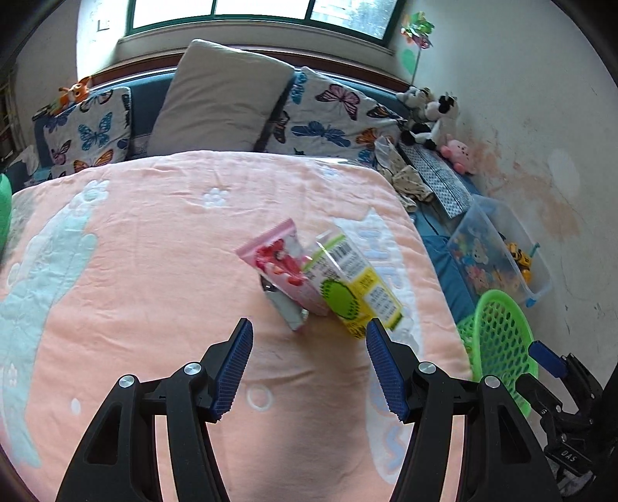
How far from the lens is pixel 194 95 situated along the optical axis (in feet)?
2.327

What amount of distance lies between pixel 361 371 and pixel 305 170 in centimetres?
34.2

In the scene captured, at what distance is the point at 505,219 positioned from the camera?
2.530ft

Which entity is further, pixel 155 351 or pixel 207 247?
pixel 207 247

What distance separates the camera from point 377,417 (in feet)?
0.688

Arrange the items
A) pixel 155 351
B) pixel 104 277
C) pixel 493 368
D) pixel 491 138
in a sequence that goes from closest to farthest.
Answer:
pixel 155 351
pixel 104 277
pixel 493 368
pixel 491 138

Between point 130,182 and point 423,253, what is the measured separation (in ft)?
1.716

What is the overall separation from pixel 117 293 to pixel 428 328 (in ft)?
1.314

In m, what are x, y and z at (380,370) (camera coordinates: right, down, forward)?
(0.031, 0.047, 0.093)

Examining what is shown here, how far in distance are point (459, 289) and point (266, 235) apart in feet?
2.566

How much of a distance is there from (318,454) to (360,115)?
117.1 cm

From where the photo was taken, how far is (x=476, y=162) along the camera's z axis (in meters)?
0.897

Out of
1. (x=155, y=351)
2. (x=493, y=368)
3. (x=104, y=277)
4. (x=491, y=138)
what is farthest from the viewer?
(x=491, y=138)

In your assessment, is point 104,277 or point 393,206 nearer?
point 104,277

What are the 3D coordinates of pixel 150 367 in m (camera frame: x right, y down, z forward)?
(-0.160, 0.106, 0.186)

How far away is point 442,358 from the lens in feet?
0.851

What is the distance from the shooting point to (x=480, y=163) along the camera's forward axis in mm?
875

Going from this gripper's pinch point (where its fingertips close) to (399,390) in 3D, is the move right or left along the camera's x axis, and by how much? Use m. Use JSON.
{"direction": "right", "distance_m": 0.032}

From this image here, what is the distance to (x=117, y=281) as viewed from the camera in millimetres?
224

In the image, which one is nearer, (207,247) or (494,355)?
(207,247)

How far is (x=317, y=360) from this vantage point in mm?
234

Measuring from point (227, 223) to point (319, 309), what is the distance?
0.170 metres

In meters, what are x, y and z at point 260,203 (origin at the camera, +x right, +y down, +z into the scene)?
(-0.071, -0.089, 0.344)

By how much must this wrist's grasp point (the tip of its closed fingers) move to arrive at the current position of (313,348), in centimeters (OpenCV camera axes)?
(0.5, 5.5, 11.0)

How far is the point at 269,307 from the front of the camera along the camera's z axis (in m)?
0.257

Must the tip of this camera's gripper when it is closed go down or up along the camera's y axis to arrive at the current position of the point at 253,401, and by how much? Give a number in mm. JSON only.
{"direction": "down", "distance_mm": 98}

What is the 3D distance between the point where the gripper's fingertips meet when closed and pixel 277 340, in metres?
0.120
